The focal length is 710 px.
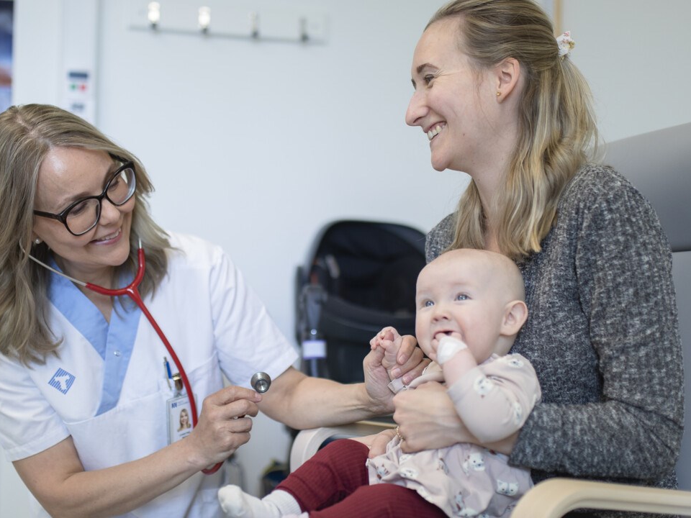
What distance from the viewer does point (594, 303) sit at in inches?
42.1

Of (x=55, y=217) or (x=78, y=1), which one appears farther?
(x=78, y=1)

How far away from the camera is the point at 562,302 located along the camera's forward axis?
112cm

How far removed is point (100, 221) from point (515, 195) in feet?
2.64

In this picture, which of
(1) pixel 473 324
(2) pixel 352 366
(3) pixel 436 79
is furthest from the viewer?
(2) pixel 352 366

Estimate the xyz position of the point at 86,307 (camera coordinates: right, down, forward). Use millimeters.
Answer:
(-548, 103, 1501)

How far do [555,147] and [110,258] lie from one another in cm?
89

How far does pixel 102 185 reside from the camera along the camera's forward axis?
1.42 metres

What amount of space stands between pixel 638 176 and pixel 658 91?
105 cm

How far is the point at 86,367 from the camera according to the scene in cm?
147

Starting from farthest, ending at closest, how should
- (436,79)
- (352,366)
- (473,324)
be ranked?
(352,366)
(436,79)
(473,324)

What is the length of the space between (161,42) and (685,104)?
5.87ft

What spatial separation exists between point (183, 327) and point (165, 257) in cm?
16

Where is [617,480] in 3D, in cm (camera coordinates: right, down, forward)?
(42, 34, 110)

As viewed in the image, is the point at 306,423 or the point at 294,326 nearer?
the point at 306,423

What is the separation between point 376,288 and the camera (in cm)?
266

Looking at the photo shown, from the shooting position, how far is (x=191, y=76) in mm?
2623

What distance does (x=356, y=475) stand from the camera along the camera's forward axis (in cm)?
119

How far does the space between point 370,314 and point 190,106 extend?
105 centimetres

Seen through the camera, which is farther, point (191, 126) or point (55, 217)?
point (191, 126)

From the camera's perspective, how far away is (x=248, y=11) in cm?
260

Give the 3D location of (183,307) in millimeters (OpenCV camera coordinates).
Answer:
(-364, 109, 1590)

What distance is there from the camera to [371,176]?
2.76 meters
